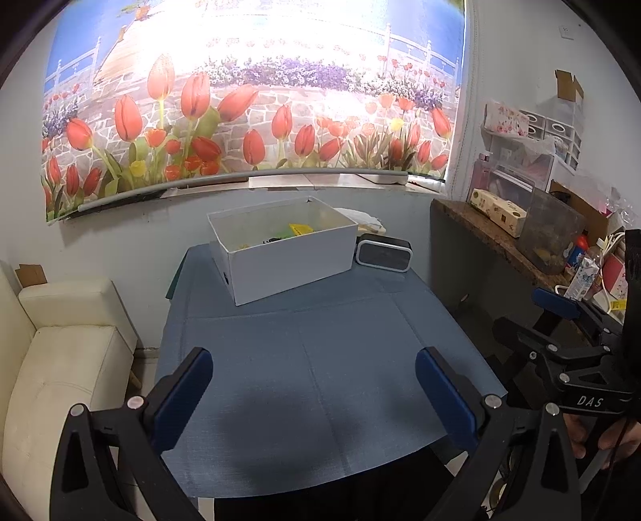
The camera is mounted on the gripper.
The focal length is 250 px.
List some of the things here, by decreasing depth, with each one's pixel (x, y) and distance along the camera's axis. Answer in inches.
- clear plastic bottle: [481, 170], 29.7 in
- black and white speaker: [384, 252], 22.7 in
- yellow plastic object: [298, 229], 22.1 in
- white cardboard box: [251, 270], 17.1 in

